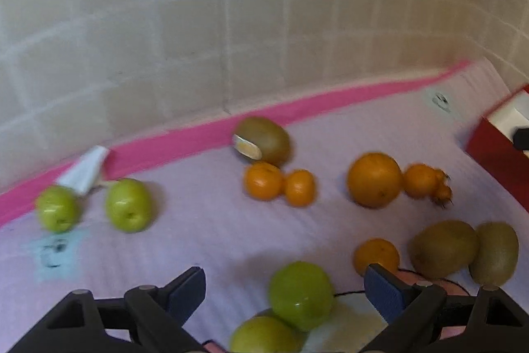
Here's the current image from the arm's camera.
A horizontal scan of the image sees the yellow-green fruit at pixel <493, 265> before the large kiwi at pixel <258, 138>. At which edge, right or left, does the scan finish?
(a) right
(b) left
b
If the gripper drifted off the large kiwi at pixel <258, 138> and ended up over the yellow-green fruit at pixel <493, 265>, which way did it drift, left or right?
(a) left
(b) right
b
